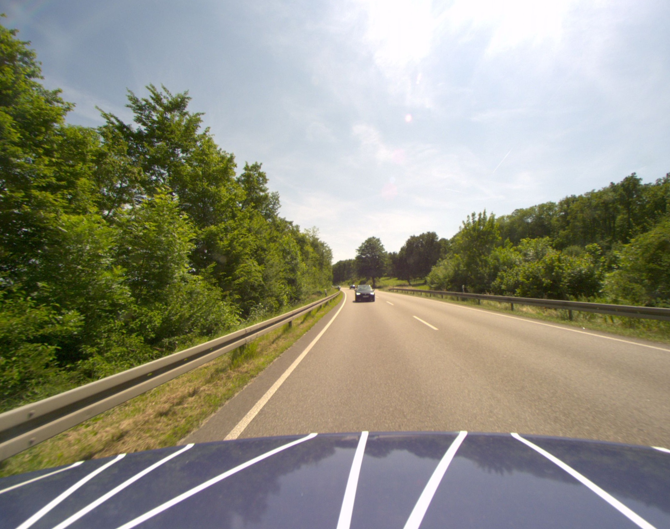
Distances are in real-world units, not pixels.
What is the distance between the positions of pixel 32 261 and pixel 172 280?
268 cm

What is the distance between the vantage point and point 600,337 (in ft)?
23.9

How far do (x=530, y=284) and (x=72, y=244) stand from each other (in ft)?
66.7

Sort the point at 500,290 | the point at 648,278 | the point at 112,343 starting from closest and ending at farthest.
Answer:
the point at 112,343, the point at 648,278, the point at 500,290

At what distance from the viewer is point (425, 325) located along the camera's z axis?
426 inches

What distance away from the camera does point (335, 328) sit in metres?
11.2

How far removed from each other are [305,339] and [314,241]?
1541 inches

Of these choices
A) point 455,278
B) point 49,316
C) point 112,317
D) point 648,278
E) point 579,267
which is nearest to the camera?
point 49,316

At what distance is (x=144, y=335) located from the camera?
7261 millimetres

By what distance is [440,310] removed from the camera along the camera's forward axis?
16.6 metres

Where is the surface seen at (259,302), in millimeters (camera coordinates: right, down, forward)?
(-4131, 2212, 16876)

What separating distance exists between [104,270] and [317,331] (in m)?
6.29

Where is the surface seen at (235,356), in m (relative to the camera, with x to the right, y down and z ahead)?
(-1.79, 1.69, 5.47)

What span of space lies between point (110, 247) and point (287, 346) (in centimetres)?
444

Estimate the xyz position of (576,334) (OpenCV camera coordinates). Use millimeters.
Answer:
(7125, 2056, 7684)

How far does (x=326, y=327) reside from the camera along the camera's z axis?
11.4 meters

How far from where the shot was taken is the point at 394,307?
19.8m

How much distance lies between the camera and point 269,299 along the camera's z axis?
702 inches

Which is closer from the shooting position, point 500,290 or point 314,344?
point 314,344

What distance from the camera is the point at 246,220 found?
14864 mm

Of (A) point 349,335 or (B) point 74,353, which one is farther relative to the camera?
(A) point 349,335

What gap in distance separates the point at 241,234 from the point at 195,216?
2130mm

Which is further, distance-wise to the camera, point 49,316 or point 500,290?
point 500,290
